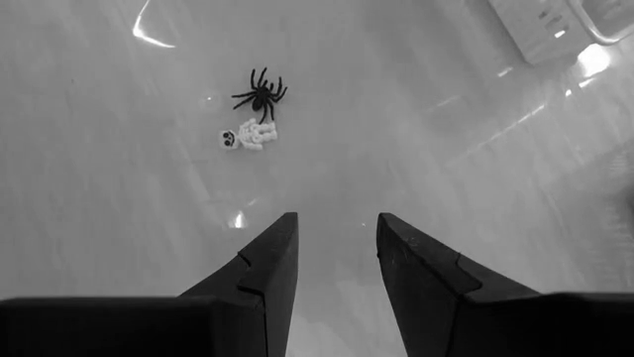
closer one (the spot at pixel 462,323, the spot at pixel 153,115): spot at pixel 462,323
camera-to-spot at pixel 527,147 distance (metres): 0.21
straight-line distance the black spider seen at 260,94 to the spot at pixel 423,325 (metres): 0.17
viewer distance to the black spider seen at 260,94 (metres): 0.20
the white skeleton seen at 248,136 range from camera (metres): 0.19
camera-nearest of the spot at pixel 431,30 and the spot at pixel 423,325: spot at pixel 423,325
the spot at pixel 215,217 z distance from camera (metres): 0.19
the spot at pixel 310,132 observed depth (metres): 0.20
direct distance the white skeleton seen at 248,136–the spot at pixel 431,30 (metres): 0.14
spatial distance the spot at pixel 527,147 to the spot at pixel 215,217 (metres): 0.21
